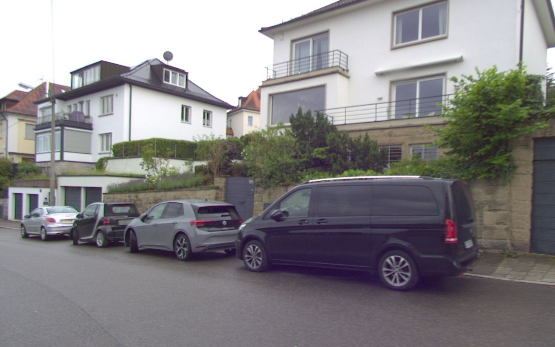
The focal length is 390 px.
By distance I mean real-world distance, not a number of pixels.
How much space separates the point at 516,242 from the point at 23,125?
55.8m

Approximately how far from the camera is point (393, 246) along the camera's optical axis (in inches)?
258

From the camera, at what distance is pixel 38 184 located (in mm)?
30028

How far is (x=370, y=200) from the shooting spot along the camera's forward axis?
6596mm

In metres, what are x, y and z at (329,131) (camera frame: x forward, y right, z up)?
(15.34, 2.08, 1.59)

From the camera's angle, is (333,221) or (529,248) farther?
(529,248)

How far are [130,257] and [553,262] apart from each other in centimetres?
1036

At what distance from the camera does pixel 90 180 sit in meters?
24.0

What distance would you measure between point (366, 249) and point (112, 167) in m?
25.2

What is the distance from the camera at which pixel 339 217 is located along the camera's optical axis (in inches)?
271

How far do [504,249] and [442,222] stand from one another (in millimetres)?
4381

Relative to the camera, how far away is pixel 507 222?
9.02 m

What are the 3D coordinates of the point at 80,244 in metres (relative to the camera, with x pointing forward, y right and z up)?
(14.74, -7.12, -2.53)

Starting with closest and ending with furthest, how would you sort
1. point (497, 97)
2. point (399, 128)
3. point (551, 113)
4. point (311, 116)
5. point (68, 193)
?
point (551, 113), point (497, 97), point (399, 128), point (311, 116), point (68, 193)

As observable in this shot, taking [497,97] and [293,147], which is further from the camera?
[293,147]

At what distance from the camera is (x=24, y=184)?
3186cm

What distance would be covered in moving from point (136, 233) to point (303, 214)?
6257 millimetres

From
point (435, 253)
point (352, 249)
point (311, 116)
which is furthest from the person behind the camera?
point (311, 116)

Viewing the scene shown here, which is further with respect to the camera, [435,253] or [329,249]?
[329,249]

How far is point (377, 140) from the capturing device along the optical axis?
1498 cm

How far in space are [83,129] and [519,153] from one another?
117ft

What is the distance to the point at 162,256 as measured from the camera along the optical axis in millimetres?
10915

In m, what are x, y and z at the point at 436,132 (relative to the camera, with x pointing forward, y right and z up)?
(11.50, 4.78, 1.19)
